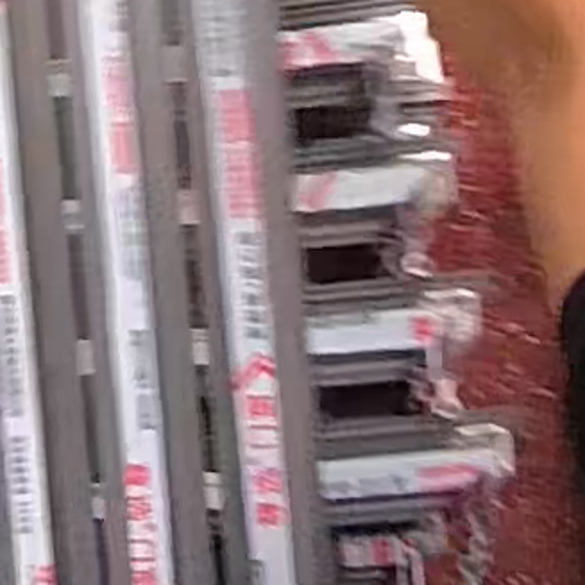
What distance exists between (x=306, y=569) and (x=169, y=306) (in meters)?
0.147

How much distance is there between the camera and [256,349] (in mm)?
502

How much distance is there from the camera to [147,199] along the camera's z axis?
522 millimetres

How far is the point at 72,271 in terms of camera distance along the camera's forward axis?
53.6 cm

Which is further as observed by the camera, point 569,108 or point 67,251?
point 67,251

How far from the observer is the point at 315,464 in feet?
1.705

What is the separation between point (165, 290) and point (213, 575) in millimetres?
147

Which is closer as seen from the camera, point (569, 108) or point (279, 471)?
point (569, 108)

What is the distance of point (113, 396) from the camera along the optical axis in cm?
51.8

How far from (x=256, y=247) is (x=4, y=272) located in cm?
12.5

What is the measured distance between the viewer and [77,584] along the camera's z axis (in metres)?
0.530

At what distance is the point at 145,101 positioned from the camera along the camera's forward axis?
0.530 metres

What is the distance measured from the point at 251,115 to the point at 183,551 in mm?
221

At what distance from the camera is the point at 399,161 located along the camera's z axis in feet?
1.748

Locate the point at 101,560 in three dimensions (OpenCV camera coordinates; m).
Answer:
(-0.098, 0.138, 0.527)

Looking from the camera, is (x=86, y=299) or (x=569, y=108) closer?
(x=569, y=108)

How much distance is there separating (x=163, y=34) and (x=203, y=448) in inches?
8.28

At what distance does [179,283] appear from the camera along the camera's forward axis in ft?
1.730

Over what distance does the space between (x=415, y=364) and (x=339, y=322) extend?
44 millimetres

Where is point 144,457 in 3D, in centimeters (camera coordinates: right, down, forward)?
(-7.3, 8.0, 50.5)

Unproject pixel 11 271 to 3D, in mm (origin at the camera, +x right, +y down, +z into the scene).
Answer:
(-139, -10, 513)
